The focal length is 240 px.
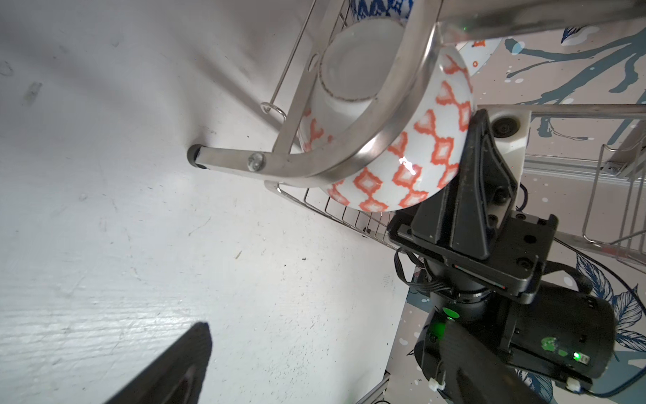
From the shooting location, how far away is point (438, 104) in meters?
0.113

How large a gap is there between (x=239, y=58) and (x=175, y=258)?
15.1 cm

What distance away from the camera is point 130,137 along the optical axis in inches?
5.69

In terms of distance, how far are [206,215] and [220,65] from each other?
0.107 m

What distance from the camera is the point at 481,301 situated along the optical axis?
0.203 metres

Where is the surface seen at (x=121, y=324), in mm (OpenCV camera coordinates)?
(-136, 77, 165)

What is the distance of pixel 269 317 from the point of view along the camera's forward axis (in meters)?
0.279

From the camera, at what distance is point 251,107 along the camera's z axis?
202 millimetres

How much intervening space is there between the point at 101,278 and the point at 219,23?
176 millimetres

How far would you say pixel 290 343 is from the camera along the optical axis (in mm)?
322

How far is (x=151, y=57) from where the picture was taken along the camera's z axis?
5.65 inches

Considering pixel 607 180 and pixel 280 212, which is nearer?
pixel 280 212

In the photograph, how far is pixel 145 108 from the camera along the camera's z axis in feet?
0.482

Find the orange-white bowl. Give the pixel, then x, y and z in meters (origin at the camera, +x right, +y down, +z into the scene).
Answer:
[409, 164], at (0.044, -0.018, 0.120)

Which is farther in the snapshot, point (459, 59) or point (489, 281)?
point (489, 281)

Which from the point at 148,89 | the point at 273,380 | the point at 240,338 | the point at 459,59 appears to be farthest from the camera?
the point at 273,380

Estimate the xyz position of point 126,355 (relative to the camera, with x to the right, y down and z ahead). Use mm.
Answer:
(-137, 100, 171)

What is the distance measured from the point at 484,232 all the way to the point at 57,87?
23.9 centimetres
